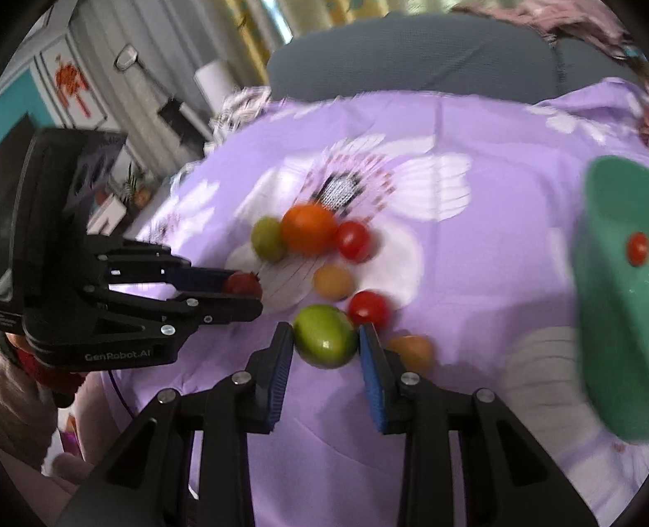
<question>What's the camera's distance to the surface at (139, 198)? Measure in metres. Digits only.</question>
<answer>1.715</answer>
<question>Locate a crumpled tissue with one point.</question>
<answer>Crumpled tissue not found</answer>
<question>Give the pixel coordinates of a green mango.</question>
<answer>(325, 336)</answer>
